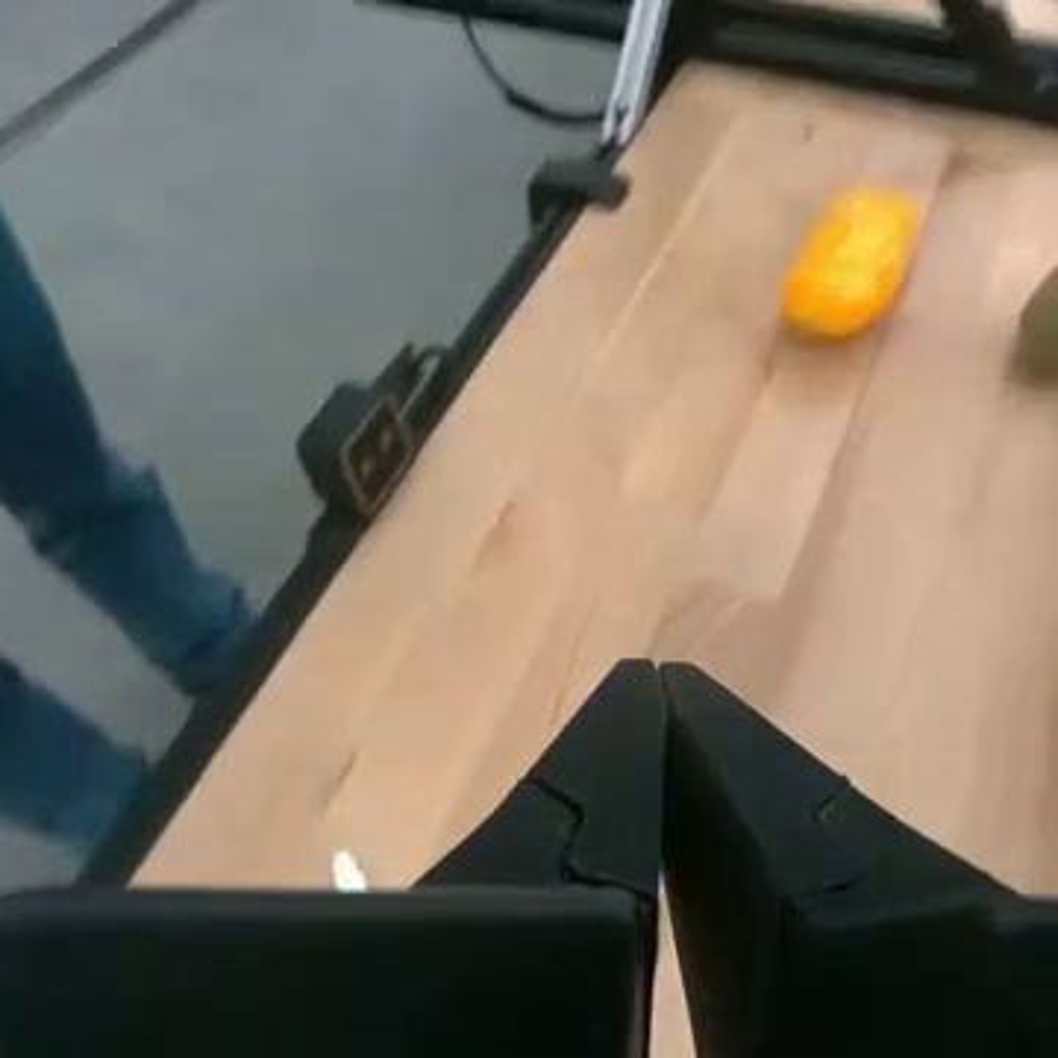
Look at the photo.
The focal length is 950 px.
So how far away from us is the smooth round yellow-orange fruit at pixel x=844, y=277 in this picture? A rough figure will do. It's roughly 48 cm from the lens.
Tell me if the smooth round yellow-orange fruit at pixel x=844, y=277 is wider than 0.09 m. no
